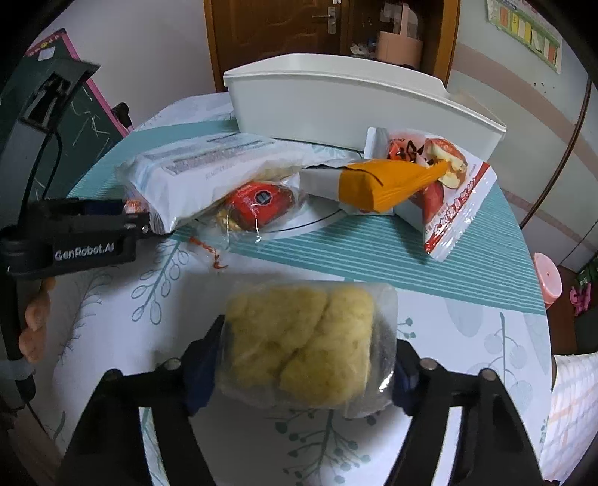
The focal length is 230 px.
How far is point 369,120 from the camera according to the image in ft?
0.609

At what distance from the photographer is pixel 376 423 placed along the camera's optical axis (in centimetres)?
9.0

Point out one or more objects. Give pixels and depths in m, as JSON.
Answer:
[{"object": "white bin", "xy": [336, 108], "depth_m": 0.186}, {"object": "yellow cake pack", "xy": [299, 344], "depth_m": 0.083}]

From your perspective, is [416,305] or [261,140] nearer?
[416,305]

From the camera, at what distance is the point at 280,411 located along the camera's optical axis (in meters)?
0.097

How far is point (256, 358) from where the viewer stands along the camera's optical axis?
8.3 cm

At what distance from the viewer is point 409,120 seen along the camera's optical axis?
6.65 inches

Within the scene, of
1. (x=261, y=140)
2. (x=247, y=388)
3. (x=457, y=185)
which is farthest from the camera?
(x=261, y=140)

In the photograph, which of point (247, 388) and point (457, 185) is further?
point (457, 185)

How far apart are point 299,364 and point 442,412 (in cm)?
5.4

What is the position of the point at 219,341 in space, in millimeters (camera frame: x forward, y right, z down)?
(90, -34, 37)

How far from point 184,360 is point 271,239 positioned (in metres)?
0.101

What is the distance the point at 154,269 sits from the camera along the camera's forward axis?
14.4 cm

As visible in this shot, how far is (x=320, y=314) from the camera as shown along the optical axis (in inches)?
3.48

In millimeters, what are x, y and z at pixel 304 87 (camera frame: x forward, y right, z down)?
(174, 4, -161)

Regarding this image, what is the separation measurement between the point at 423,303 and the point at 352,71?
15.88 inches

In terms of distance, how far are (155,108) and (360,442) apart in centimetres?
137.9

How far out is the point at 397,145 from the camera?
0.138 m
